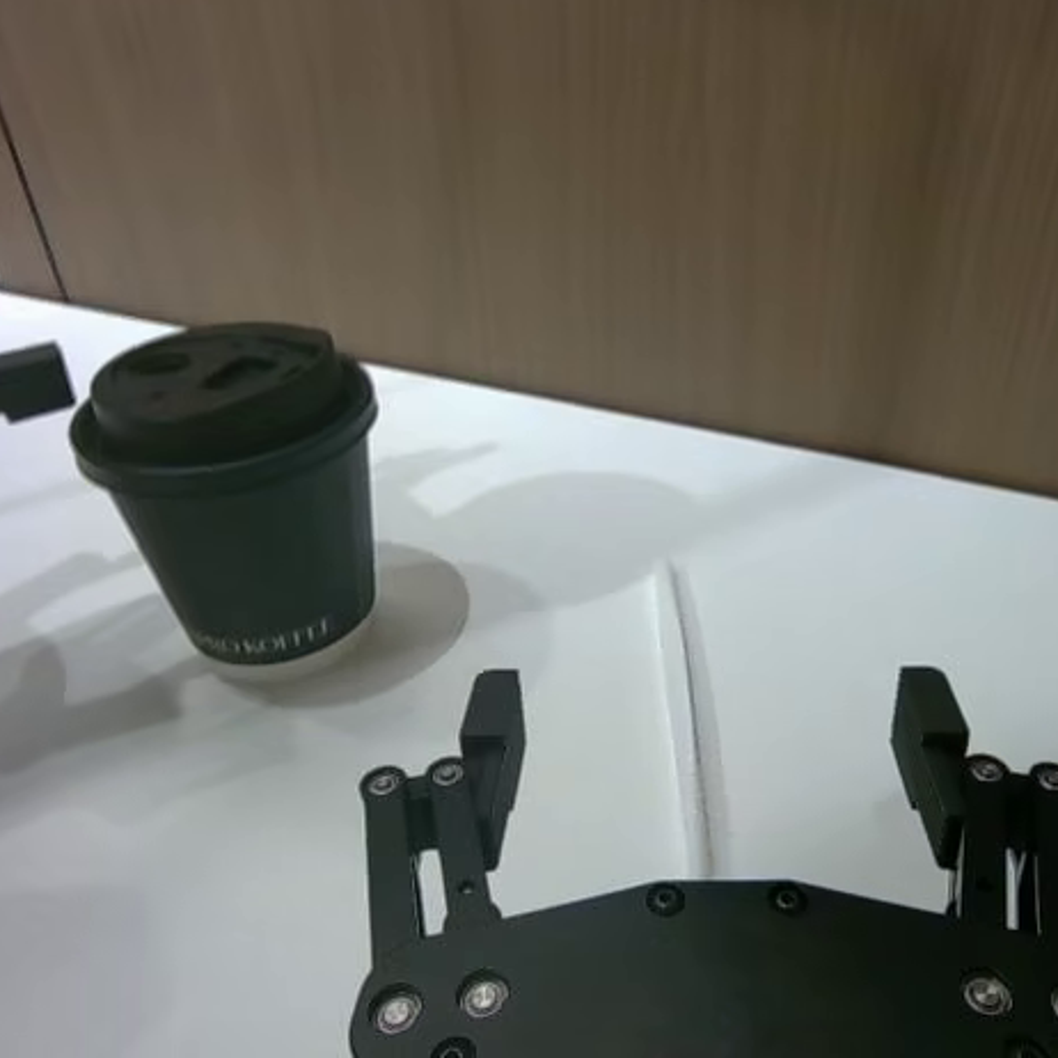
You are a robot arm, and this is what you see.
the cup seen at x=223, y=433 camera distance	0.253 m.
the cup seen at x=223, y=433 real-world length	0.113 m.
